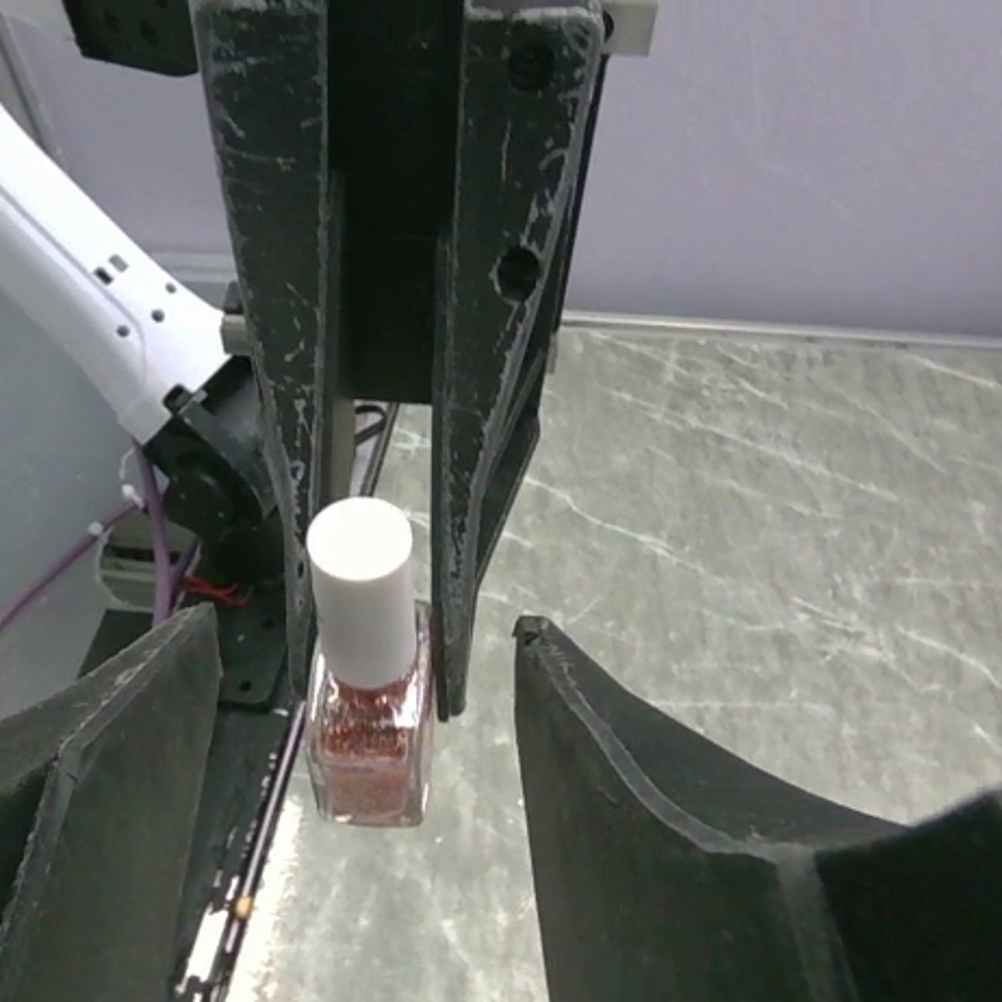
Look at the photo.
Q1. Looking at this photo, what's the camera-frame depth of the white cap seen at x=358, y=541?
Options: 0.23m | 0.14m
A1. 0.14m

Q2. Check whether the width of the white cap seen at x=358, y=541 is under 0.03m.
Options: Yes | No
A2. Yes

